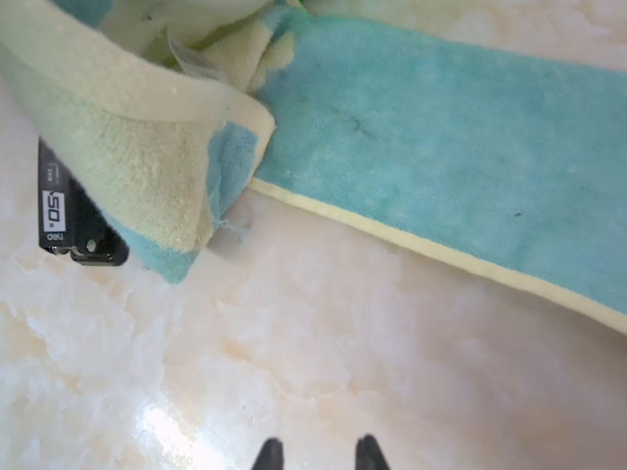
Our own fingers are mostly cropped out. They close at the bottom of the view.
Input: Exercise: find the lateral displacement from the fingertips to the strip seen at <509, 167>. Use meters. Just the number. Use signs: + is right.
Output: 0.096
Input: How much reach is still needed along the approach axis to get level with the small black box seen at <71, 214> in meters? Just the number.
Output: 0.117
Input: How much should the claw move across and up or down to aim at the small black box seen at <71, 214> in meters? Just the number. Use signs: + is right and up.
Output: (-0.122, 0.013)
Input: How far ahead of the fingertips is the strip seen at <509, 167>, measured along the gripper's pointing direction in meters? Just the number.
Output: 0.117
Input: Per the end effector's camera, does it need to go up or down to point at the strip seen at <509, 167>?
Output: up
